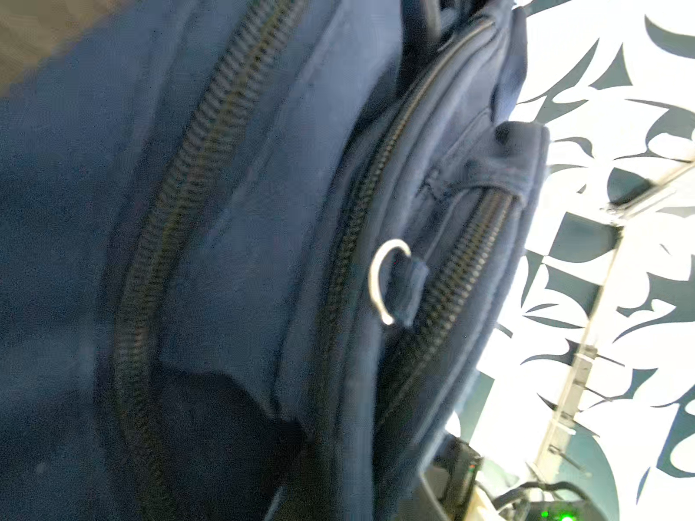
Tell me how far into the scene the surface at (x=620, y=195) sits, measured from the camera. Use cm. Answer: 67.6 cm.
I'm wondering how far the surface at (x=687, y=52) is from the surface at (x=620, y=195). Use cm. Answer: 37.5 cm.
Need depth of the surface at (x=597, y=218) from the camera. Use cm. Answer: 73.5 cm.
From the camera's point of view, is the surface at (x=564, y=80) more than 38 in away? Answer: No.
